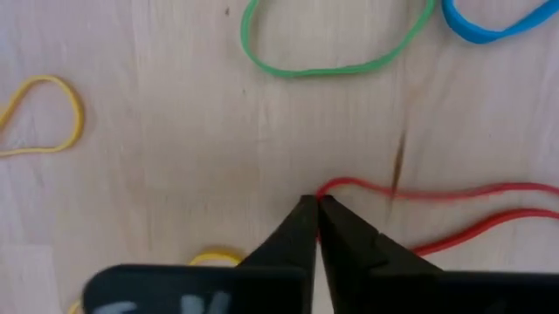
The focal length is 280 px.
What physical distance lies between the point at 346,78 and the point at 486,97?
1.61 inches

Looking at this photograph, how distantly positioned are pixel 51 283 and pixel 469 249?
0.505 feet

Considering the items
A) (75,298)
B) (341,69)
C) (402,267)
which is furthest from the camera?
(75,298)

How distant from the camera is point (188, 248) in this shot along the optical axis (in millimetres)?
101

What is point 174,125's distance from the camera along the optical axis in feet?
0.304

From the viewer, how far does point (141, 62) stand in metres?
0.089

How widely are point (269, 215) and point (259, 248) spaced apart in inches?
1.15

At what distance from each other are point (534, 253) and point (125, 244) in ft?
0.454

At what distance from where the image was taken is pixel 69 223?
4.10 inches

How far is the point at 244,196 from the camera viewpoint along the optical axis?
95 mm

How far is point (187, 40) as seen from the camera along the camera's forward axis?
0.284 ft

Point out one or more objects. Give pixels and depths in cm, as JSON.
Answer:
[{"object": "desk", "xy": [175, 157], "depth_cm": 9.5}]

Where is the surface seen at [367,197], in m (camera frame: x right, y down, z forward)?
(0.027, 0.012, 0.091)

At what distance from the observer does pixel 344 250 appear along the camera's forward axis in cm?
7.1

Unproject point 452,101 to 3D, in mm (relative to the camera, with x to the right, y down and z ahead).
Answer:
(50, -17, 82)

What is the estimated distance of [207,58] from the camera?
0.286 ft

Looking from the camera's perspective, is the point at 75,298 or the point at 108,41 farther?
the point at 75,298

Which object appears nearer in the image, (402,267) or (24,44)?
(402,267)
